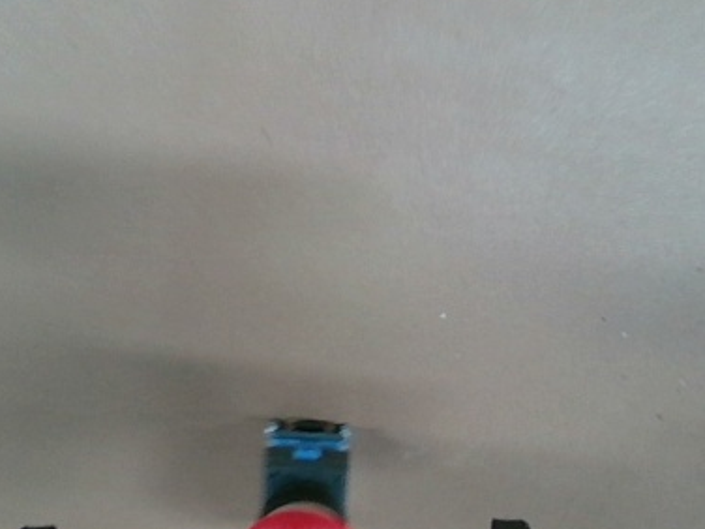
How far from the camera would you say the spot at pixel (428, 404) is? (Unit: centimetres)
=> 27.4 centimetres
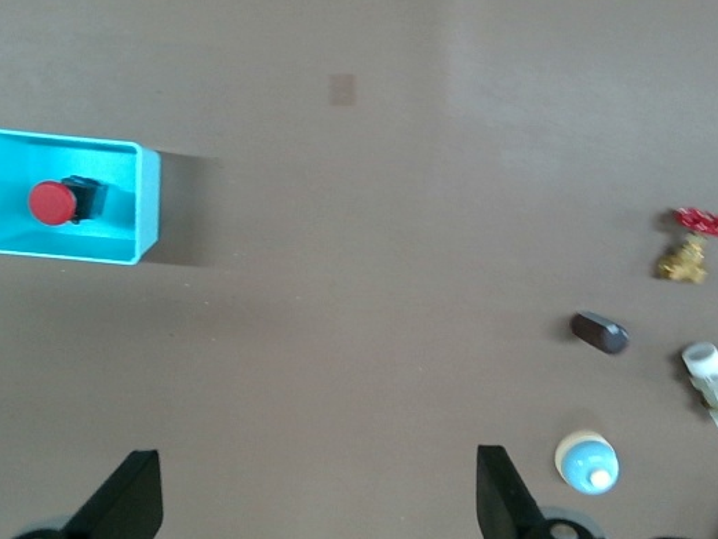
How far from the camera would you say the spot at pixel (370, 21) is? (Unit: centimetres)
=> 49.9 centimetres
